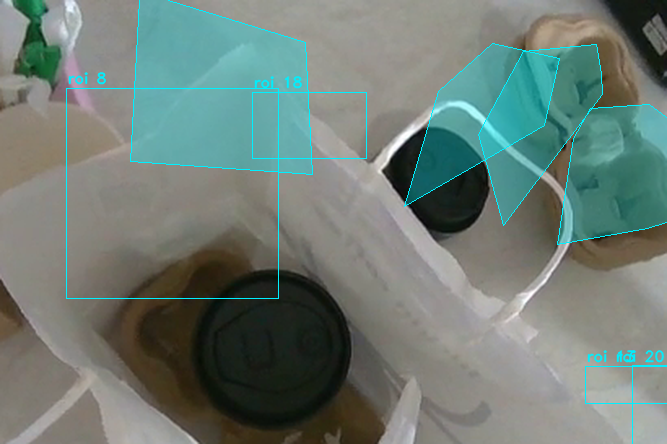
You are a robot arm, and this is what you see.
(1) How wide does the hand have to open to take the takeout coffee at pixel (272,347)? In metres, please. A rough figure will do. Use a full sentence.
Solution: The takeout coffee at pixel (272,347) is approximately 0.09 m in width.
